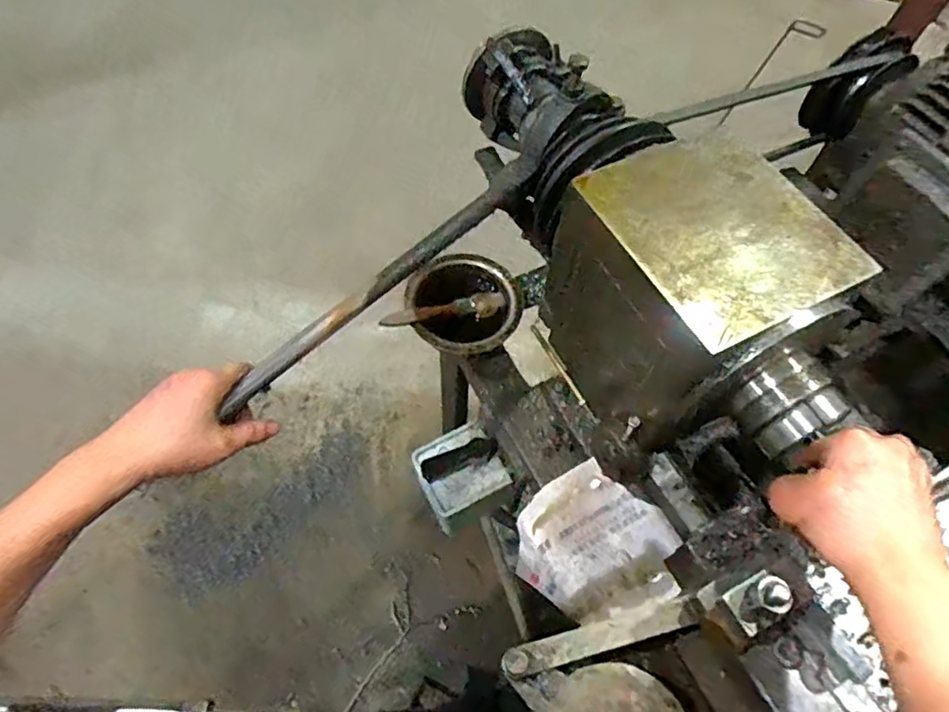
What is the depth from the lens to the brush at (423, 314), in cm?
68.3
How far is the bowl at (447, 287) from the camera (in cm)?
68.0
